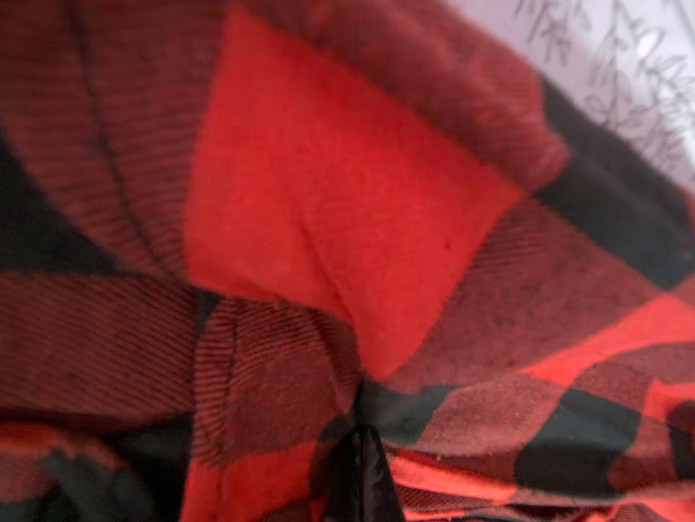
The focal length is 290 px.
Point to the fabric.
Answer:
(328, 189)

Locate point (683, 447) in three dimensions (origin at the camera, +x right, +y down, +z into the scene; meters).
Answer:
(0.142, 0.073, 0.112)

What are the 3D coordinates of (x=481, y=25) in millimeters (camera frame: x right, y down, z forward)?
(26, -43, 57)

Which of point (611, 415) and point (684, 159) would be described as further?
point (611, 415)

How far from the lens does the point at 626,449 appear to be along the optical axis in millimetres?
107

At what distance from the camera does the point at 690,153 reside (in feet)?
0.247

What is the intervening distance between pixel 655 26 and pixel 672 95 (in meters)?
0.018

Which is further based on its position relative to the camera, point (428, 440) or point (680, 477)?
point (680, 477)

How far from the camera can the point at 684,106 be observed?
0.228 ft

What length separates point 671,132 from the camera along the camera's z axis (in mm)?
72

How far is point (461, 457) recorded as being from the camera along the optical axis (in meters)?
0.093

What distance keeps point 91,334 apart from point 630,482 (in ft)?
0.597

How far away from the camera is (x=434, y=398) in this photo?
80 mm

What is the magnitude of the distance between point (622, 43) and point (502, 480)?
12.1 cm

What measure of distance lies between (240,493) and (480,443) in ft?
0.244

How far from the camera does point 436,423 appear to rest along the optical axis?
0.087 metres

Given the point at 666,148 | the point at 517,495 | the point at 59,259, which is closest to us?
the point at 59,259

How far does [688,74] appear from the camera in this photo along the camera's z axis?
6.6cm
